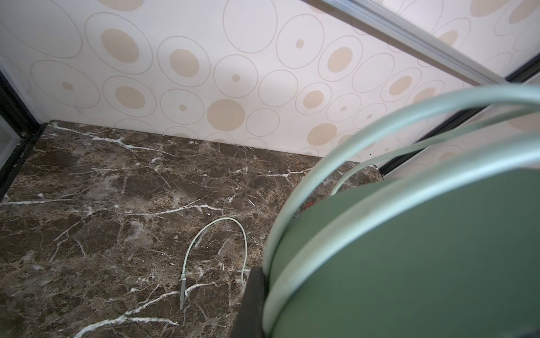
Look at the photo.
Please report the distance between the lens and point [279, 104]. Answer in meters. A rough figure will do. Looks like 0.53 m.
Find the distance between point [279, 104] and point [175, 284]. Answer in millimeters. It comes to 463 mm.
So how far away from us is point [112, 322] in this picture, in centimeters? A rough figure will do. The depth is 31 cm.
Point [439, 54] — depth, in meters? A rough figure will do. The camera is 0.43 m from point [439, 54].
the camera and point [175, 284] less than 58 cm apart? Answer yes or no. yes
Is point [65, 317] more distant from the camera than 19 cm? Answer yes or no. yes
